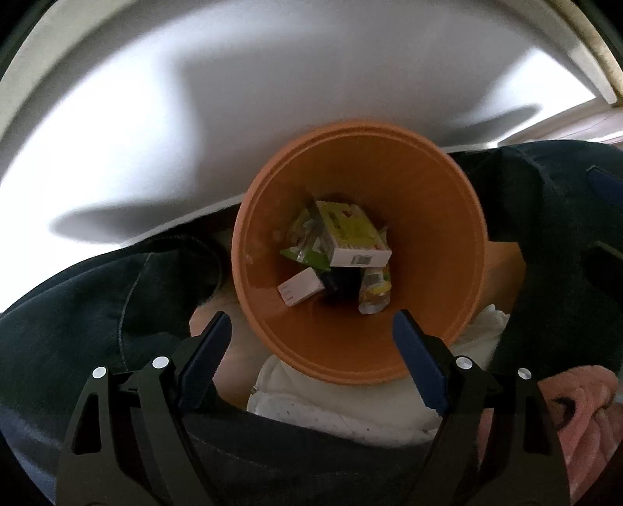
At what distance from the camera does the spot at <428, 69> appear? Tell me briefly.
The spot at <428, 69> lies at roughly 4.9 inches from the camera.
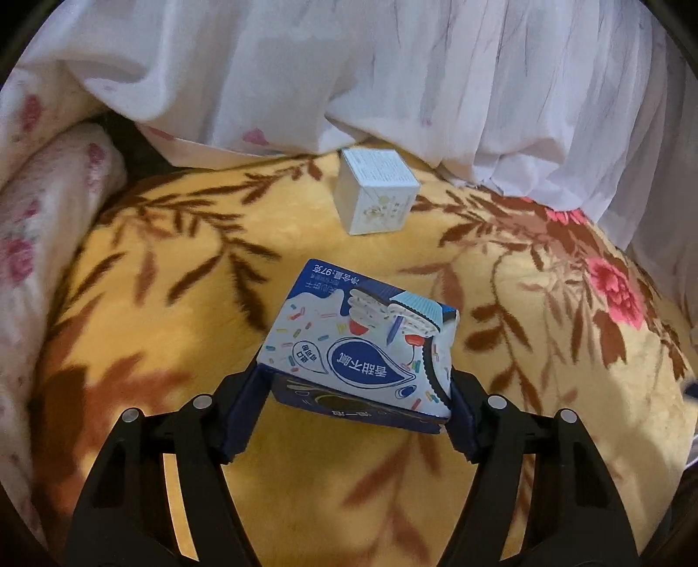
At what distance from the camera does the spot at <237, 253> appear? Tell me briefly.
The spot at <237, 253> lies at roughly 8.3 inches from the camera.
